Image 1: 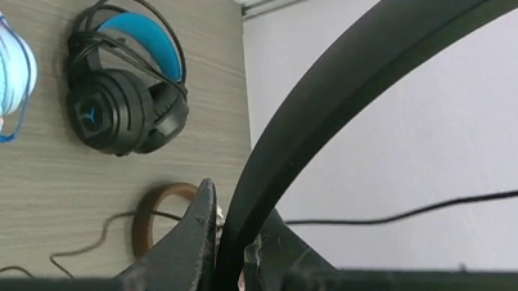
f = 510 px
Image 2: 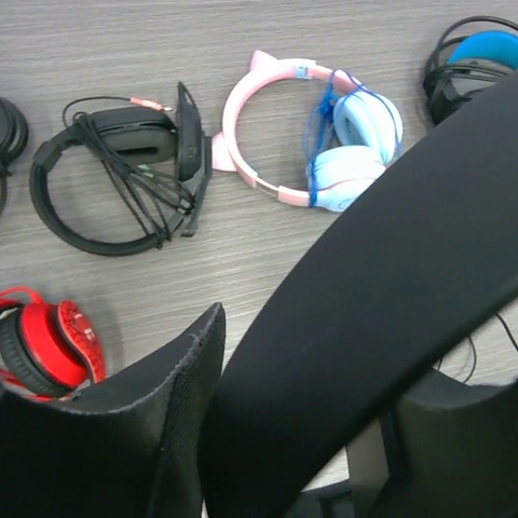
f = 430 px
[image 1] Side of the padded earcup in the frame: left.
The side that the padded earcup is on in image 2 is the right.
